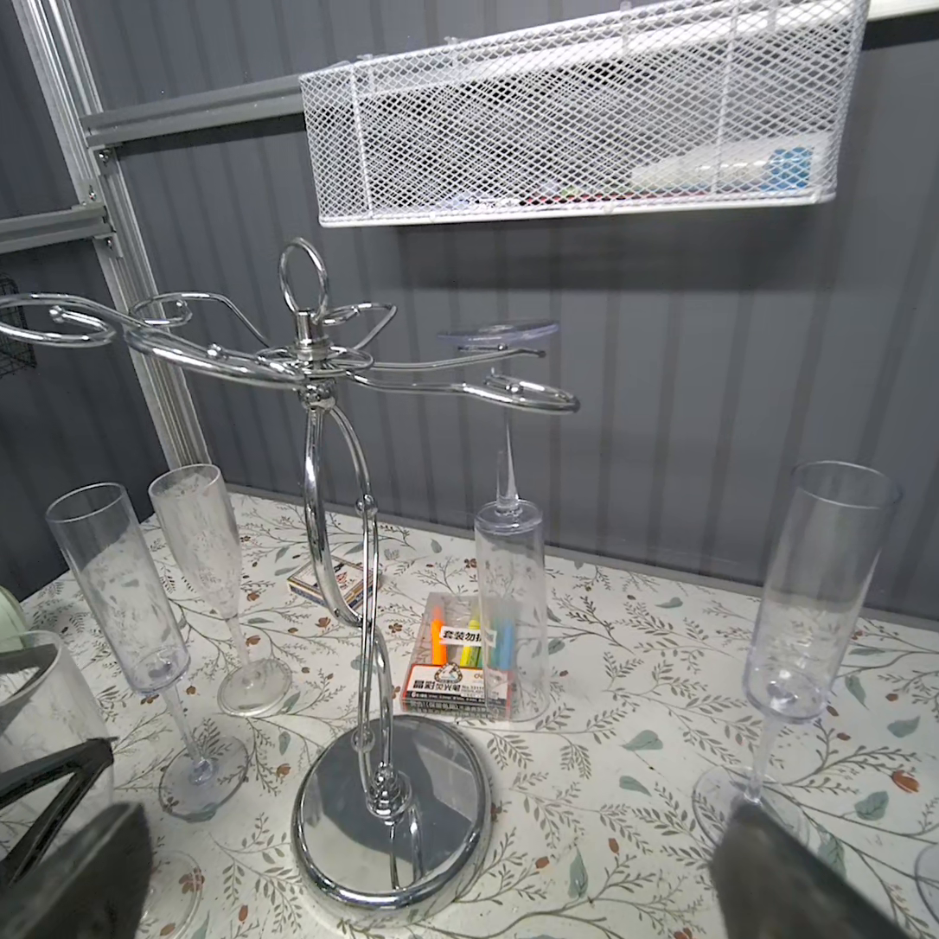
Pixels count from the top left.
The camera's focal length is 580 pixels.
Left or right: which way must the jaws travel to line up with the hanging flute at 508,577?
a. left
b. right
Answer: b
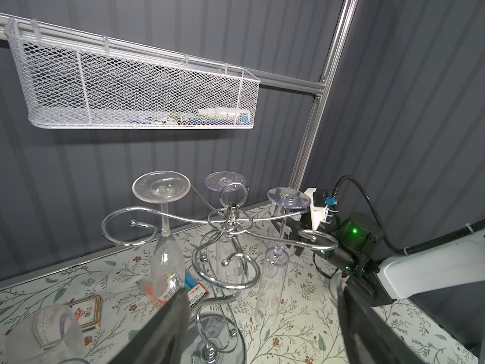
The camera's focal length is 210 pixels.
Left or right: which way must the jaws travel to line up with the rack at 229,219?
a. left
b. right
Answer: a
